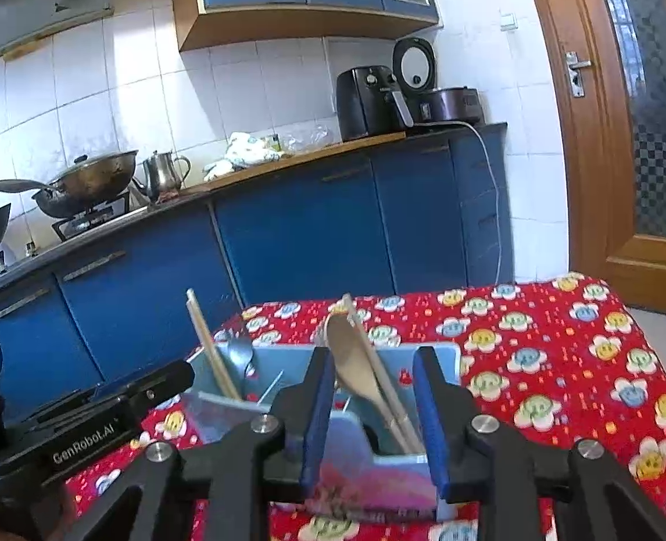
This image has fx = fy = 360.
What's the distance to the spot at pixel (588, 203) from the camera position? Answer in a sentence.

In camera coordinates, the spot at pixel (588, 203) has a depth of 111.7 cm.

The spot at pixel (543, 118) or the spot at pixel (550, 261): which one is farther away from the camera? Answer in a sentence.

When the spot at pixel (543, 118) and the spot at pixel (550, 261) are compared by camera distance, the farther is the spot at pixel (550, 261).

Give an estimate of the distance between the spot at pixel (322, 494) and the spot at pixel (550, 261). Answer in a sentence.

The vector from the spot at pixel (322, 494) to the spot at pixel (550, 261) has a length of 154.6 cm.

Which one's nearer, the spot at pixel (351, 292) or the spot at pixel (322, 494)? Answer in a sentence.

Of the spot at pixel (351, 292) and the spot at pixel (322, 494), the shallower in depth is the spot at pixel (322, 494).

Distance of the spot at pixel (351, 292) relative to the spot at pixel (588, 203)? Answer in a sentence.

The real-world distance between the spot at pixel (588, 203) and the spot at pixel (351, 292) is approximately 100.2 cm.

